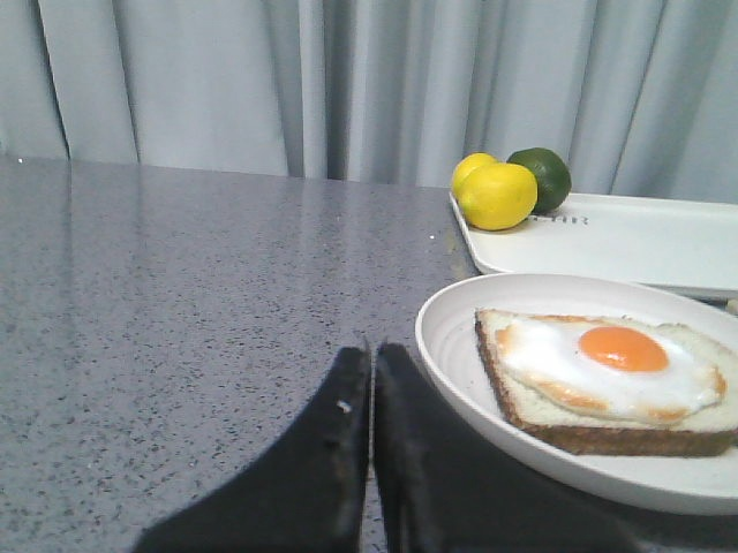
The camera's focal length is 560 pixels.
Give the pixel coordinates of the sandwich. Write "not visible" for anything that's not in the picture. column 605, row 378
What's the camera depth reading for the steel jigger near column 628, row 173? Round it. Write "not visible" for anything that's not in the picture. not visible
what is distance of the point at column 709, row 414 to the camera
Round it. 25 centimeters
